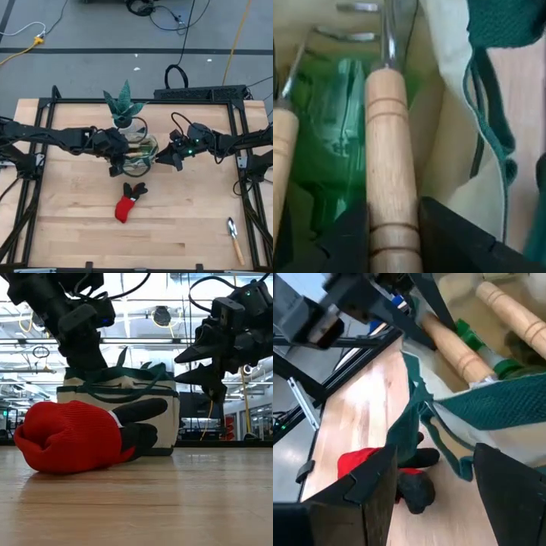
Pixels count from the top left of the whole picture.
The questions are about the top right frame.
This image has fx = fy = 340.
The wooden-handled fork at pixel column 388, row 159 is at a depth of 112 mm.
Looking at the spot at column 308, row 89 and the spot at column 352, row 215, the one further back is the spot at column 308, row 89.
The camera sees the spot at column 488, row 237 at a depth of 78 mm.
